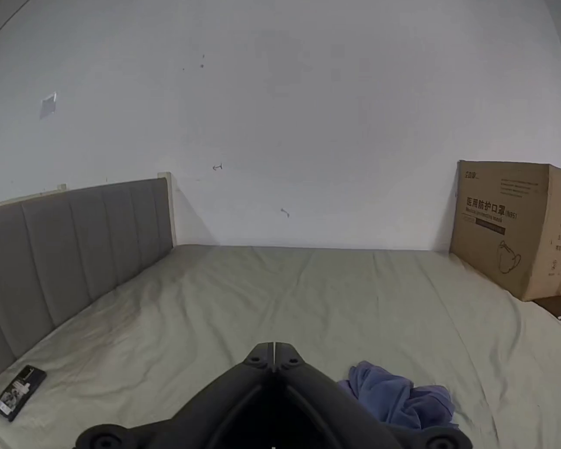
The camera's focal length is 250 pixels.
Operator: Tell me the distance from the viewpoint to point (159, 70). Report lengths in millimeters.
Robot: 1060 mm
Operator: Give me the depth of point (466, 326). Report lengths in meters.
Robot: 0.495 m
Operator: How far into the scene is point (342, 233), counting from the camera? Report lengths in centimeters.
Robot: 118.9 cm
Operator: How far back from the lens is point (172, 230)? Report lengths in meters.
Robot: 1.210 m
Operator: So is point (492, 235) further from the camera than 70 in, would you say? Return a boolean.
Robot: false
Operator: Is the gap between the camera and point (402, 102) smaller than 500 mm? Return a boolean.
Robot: false
